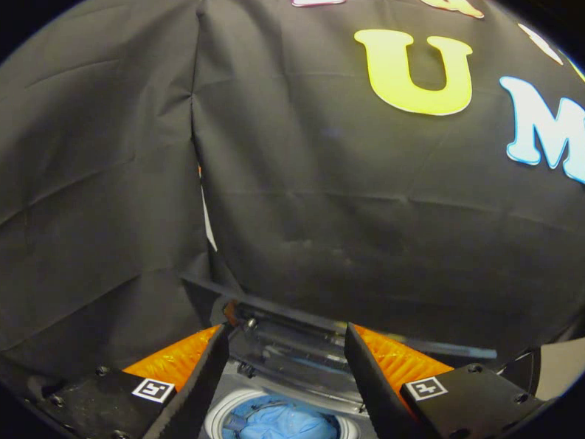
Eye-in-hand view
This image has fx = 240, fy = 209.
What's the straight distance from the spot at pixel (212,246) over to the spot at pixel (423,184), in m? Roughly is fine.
0.65 m

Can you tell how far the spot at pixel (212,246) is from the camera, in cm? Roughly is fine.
72 cm

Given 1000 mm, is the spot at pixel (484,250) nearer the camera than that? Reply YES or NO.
YES

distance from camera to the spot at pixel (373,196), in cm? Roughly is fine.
61 cm

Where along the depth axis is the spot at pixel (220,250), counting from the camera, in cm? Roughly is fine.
75 cm

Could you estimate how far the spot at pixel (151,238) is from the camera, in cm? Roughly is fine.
57 cm

